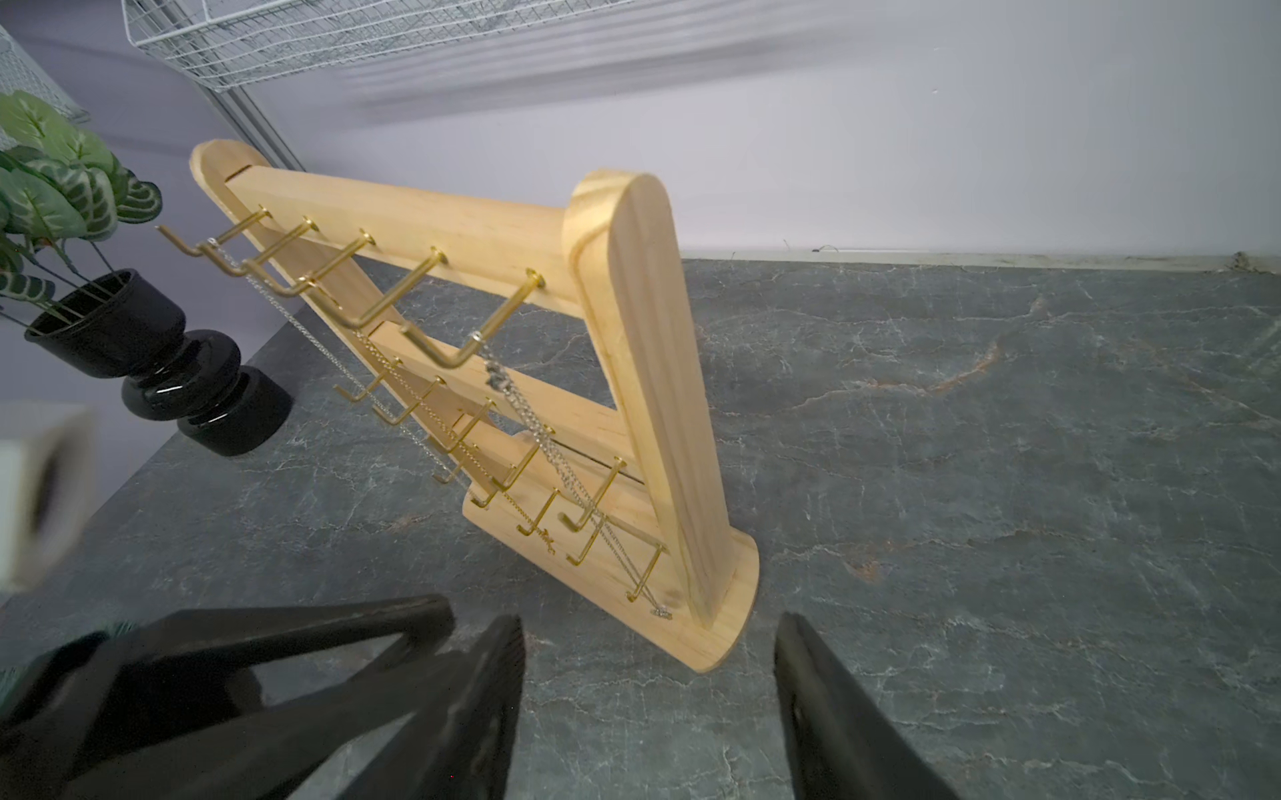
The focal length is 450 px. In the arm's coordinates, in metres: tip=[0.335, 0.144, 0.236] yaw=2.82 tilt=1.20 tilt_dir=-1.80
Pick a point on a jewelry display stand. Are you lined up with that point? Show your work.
Jewelry display stand: at (644, 346)
Where the gripper would land if lowered vertically: (733, 752)
Error right in the picture ≈ 0.005 m (measured parallel to the ground, though from here the point appears left of the landing spot)
Error up in the picture ≈ 0.057 m
Picture right, in the arm's axes = (cos(yaw), sin(yaw)) = (cos(2.82), sin(2.82)) = (-0.949, 0.316)
Picture up, in the arm's axes = (-sin(yaw), cos(yaw)) = (-0.316, -0.949)
Move = error right · picture right + error up · picture up = 0.005 · (-0.949, 0.316) + 0.057 · (-0.316, -0.949) = (-0.023, -0.053) m
Goal = tip + move = (0.335, 0.144) + (-0.023, -0.053) = (0.312, 0.091) m
Distance to move = √((-0.023)² + (-0.053)²) = 0.058 m
Lined up (within 0.02 m)? 0.058 ≥ 0.02, so no
